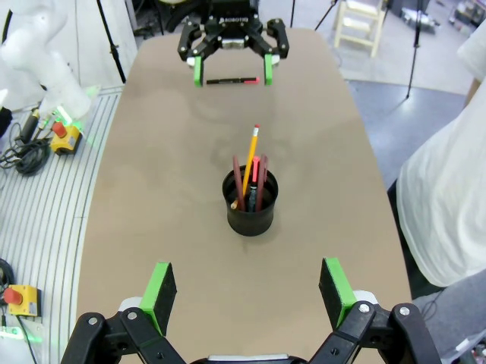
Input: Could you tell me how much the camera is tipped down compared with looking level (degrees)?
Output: 59
